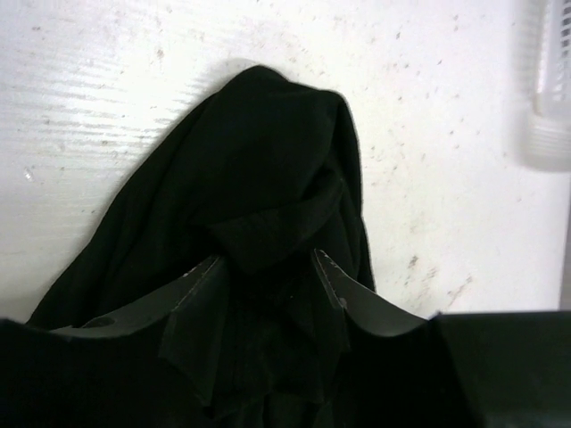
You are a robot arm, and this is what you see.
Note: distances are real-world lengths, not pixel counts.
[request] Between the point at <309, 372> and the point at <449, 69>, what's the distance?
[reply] Straight line: 24.5 cm.
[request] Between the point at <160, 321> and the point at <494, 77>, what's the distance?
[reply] Straight line: 36.1 cm.
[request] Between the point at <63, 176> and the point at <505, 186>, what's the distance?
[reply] Straight line: 38.5 cm.
